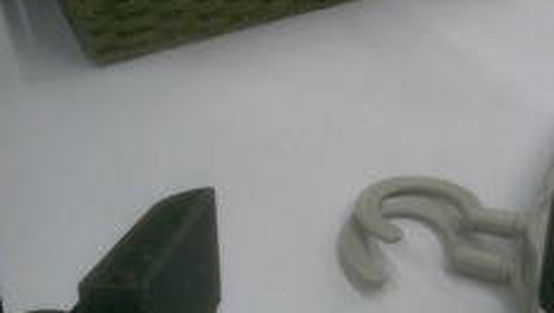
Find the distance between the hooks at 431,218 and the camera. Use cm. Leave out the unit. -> 26.4
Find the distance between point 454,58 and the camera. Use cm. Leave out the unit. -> 38.3
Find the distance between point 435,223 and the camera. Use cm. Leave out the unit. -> 26.2
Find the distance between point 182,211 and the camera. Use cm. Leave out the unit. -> 9.1
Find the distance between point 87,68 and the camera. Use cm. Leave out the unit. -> 38.0
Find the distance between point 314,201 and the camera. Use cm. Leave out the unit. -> 28.0
